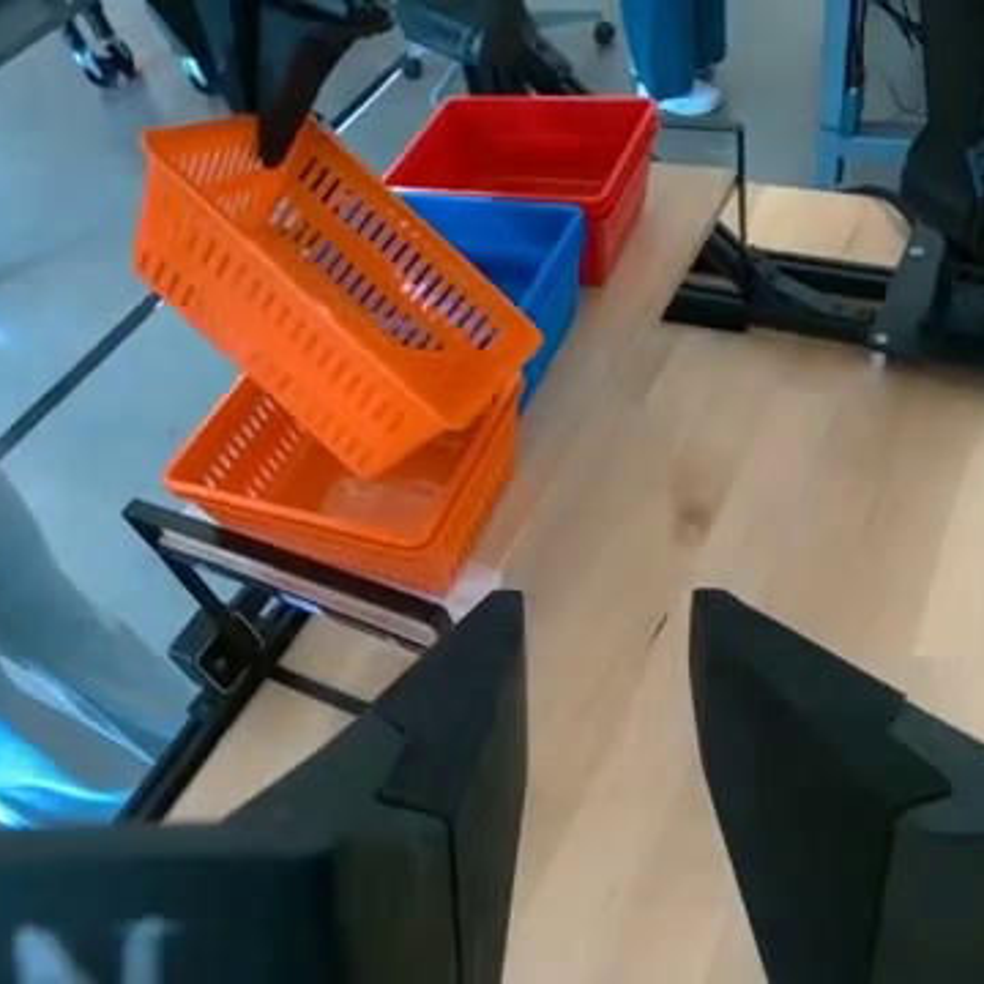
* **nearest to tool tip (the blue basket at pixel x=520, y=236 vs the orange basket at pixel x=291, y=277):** the orange basket
